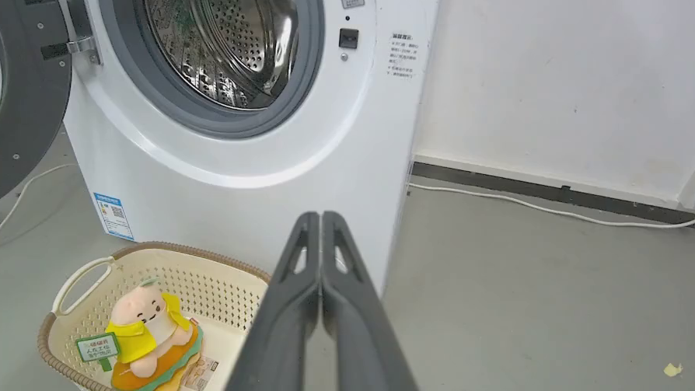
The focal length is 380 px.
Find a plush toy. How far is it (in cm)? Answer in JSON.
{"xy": [159, 337], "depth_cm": 53.7}
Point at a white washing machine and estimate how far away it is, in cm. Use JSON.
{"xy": [221, 40], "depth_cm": 81.7}
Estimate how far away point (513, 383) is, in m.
0.61
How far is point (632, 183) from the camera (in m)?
0.92
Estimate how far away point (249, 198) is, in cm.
62.4
